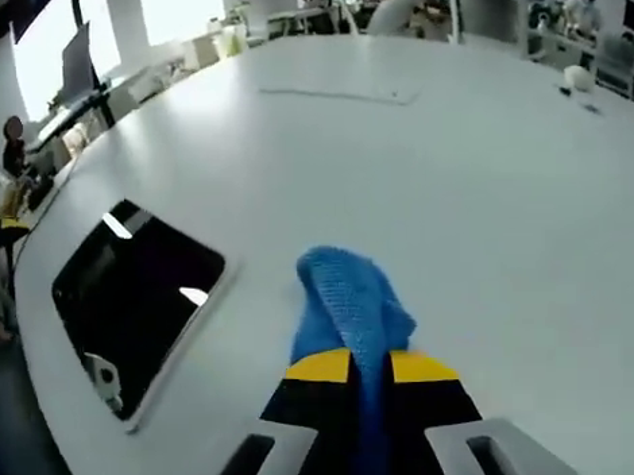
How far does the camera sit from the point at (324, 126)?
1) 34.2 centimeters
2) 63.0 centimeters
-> 1
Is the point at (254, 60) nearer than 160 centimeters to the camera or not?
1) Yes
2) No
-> 1
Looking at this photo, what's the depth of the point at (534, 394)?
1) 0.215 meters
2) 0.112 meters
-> 2
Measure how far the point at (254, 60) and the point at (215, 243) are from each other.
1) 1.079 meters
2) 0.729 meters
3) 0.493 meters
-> 2
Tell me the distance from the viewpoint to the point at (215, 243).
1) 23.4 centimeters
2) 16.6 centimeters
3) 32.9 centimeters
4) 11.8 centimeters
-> 1
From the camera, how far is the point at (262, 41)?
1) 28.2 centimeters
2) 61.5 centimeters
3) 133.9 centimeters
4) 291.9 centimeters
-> 4
